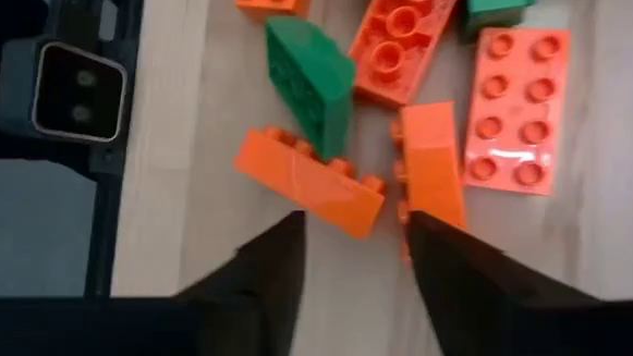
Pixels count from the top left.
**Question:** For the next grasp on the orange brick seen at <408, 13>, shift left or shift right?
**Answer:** right

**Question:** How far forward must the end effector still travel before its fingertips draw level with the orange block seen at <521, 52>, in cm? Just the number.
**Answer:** 4.7

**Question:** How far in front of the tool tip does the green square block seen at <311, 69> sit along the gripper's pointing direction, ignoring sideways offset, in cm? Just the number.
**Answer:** 3.3

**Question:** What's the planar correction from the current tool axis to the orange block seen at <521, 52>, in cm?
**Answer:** right by 6.5 / up by 4.7

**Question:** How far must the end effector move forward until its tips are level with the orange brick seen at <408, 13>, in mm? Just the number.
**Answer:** 63

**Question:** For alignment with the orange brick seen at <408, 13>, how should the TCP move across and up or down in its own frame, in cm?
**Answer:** right by 2.3 / up by 6.2

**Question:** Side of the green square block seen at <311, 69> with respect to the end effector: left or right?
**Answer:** left

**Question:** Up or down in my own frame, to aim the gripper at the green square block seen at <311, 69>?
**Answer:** up

